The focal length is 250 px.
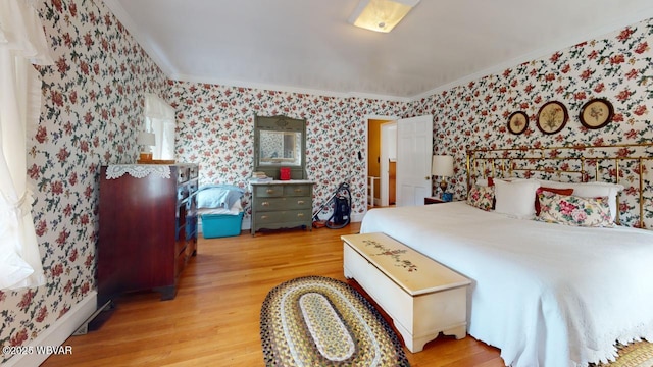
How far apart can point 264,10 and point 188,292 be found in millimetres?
2558

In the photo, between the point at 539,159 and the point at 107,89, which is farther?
the point at 539,159

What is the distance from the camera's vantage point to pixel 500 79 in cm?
334

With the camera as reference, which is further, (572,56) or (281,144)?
(281,144)

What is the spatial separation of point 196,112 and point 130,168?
92.5 inches

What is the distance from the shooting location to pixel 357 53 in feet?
9.93

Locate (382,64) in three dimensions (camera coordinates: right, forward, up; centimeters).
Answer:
(76, 336, 162)

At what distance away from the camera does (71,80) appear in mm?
1591

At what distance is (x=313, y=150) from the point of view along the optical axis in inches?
181

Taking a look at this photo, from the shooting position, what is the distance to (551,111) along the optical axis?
2.82m

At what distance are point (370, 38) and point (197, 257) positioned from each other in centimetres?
317

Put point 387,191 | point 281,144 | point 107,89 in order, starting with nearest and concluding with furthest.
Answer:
point 107,89 → point 281,144 → point 387,191

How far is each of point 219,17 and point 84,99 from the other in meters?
1.31

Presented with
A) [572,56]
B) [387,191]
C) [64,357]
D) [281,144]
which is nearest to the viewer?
[64,357]

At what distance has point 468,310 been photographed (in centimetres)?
160

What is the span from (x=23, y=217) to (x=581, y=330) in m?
2.60

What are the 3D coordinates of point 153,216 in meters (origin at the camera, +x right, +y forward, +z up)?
(-1.37, 1.95, -0.26)

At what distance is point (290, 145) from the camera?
14.6 feet

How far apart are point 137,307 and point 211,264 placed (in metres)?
0.83

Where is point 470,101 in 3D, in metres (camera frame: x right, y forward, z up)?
(2.22, 3.78, 1.26)

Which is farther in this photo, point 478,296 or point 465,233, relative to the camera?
point 465,233

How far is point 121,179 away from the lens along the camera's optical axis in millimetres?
1885

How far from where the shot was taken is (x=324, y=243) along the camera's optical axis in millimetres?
3512
